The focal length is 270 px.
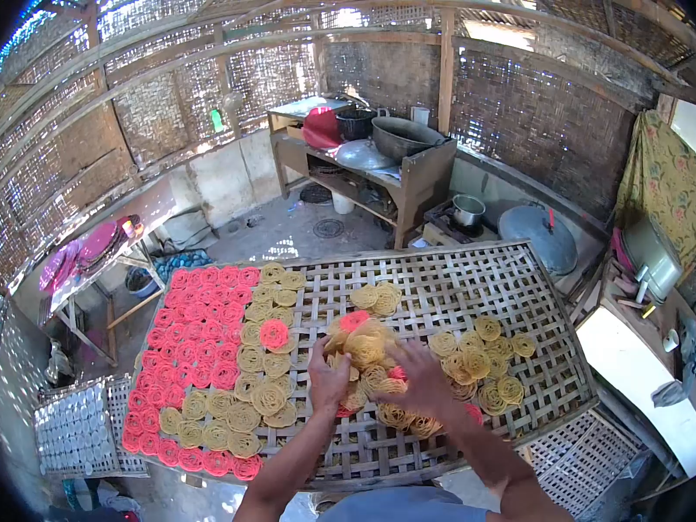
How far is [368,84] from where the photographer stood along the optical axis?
5.680 ft

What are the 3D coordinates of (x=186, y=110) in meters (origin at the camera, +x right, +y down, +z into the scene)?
(-1.179, -1.082, 1.451)

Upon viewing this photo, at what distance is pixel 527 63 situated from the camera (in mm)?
834

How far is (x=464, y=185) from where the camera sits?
1.511 metres

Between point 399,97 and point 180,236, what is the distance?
6.575 ft

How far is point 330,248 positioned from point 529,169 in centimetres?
149.1

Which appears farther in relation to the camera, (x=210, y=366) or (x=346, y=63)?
(x=346, y=63)

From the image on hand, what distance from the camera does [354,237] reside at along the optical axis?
2.090m

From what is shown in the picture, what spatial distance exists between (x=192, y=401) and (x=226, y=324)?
0.215 metres

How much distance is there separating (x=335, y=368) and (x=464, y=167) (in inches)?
59.13

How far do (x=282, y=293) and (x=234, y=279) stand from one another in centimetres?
15.8

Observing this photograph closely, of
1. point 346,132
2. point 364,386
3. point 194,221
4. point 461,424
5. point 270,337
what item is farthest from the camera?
point 194,221

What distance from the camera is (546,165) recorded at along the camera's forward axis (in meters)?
1.118

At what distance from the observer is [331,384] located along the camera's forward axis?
42.6 cm

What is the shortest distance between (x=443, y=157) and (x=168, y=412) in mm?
1565

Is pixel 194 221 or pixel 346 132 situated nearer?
pixel 346 132

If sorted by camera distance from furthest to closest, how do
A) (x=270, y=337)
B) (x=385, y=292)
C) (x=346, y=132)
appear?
(x=346, y=132) → (x=385, y=292) → (x=270, y=337)

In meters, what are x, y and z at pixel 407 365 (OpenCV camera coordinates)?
(0.099, 0.177, 0.419)

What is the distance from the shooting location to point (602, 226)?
91.2 cm

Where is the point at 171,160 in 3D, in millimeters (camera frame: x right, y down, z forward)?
(-1382, -773, 1642)

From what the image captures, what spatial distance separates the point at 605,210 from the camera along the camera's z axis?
0.879 m

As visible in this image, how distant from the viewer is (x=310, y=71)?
188.8cm

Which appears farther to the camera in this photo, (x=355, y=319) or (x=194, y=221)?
(x=194, y=221)
